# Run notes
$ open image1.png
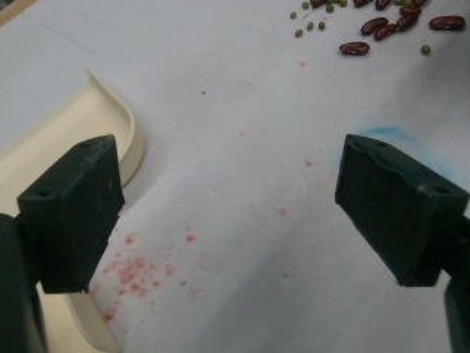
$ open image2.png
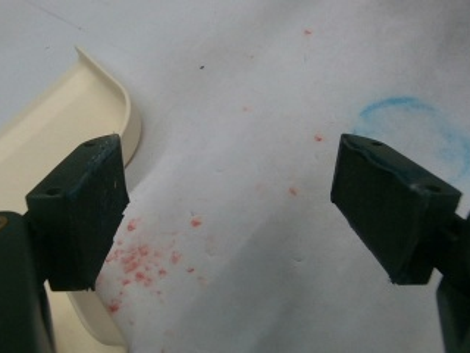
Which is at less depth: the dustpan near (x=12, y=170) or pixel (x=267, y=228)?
Pixel (x=267, y=228)
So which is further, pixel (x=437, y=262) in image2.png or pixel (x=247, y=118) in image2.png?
Pixel (x=247, y=118) in image2.png
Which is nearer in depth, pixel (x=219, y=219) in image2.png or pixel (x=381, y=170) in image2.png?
Pixel (x=381, y=170) in image2.png
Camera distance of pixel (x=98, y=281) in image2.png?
Approx. 143 millimetres
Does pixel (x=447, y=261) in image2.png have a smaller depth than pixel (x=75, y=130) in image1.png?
Yes
